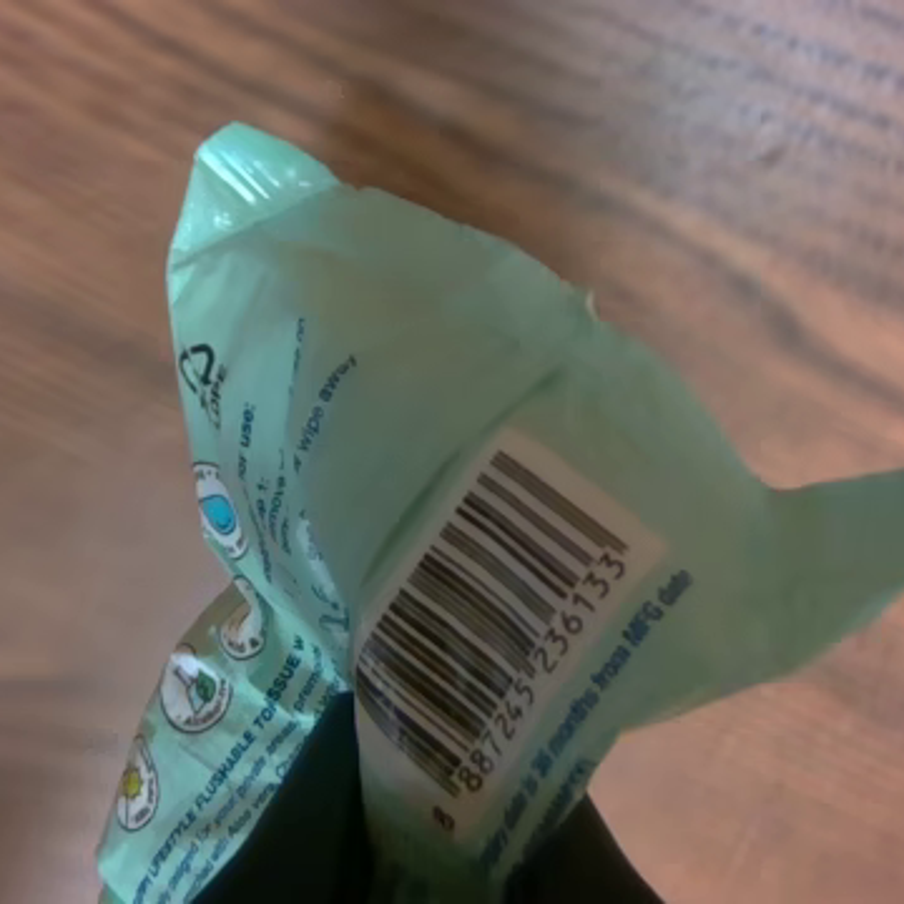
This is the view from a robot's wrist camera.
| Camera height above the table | 16.5 cm |
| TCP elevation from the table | 8.9 cm |
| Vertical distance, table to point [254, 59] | 0.0 cm |
